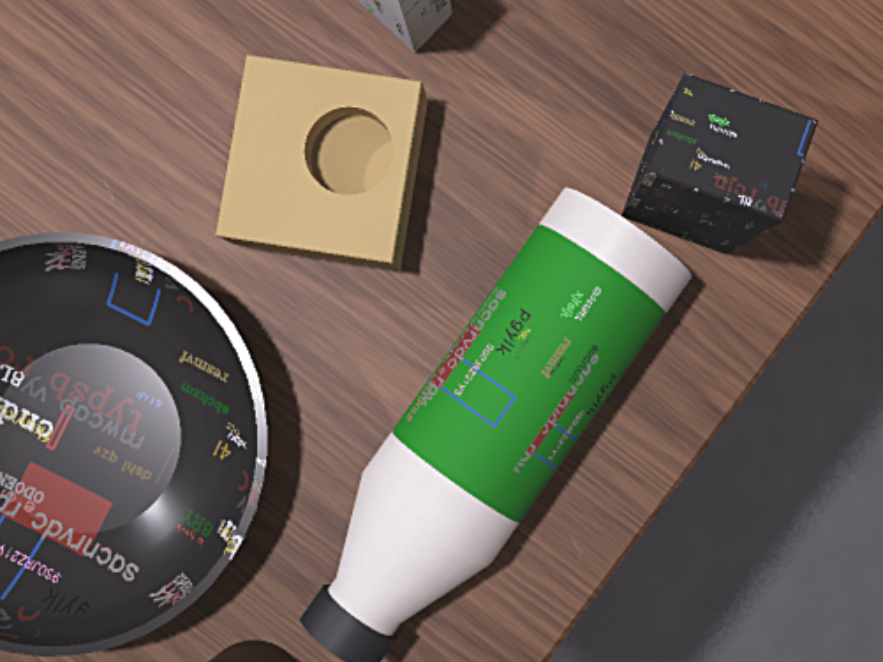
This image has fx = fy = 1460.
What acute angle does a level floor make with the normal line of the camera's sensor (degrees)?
86
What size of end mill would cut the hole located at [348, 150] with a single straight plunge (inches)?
1.2
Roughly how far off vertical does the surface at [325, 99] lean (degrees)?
89
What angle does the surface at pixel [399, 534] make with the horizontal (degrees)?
24
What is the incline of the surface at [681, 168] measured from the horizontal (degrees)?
0
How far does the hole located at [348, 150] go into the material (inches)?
0.6
